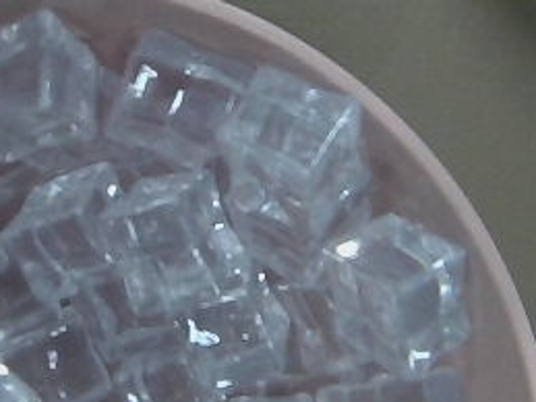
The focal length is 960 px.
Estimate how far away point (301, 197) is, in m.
0.188
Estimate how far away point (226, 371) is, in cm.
21.3
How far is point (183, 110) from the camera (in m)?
0.197
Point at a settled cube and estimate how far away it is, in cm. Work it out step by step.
Pixel: (23, 75)
Edge pixels: (3, 27), (37, 149)
Size in the image = sqrt((37 - 3)^2 + (149 - 27)^2) = 127 px
True size ≈ 2.6 cm
Depth = focal length * true size / size in the image = 960 * 2.6 / 127 = 19.7 cm
